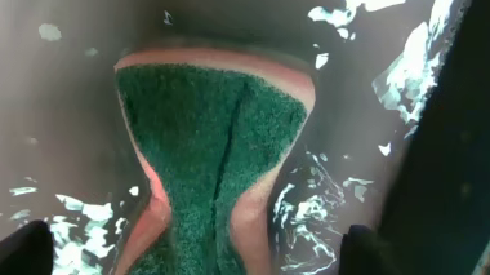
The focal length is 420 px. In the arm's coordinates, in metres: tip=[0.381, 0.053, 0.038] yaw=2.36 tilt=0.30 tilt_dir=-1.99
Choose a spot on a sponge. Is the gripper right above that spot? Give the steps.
Sponge: pixel (215, 159)
Where the gripper would land: (194, 237)
Error right in the picture ≈ 0.005 m
Error up in the picture ≈ 0.019 m
Picture right, in the arm's axes = (cos(yaw), sin(yaw)) = (cos(2.36), sin(2.36)) = (-0.710, 0.704)
Picture up, in the arm's axes = (-sin(yaw), cos(yaw)) = (-0.704, -0.710)
Move = error right × picture right + error up × picture up = 0.005 × (-0.710, 0.704) + 0.019 × (-0.704, -0.710) = (-0.017, -0.010) m
Target = tip + move = (0.381, 0.053) + (-0.017, -0.010) = (0.364, 0.043) m
Length of the move = √((-0.017)² + (-0.010)²) = 0.01972 m
Lined up (within 0.02 m)? 0.01972 < 0.02, so yes
